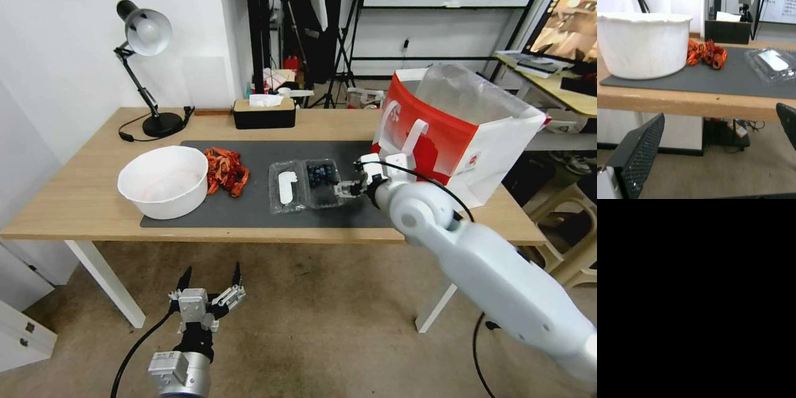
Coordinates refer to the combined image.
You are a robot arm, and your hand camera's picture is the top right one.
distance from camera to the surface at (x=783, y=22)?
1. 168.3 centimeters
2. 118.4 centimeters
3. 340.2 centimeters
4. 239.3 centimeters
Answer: 4
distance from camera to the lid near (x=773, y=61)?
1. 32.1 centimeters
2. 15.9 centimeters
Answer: 1
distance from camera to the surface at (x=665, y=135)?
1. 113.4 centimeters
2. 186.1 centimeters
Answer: 1
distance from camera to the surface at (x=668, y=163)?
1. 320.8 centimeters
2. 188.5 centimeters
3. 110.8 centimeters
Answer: 3
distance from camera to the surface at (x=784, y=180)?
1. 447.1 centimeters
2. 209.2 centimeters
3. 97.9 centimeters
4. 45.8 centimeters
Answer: 3
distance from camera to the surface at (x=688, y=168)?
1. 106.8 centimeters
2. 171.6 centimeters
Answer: 1
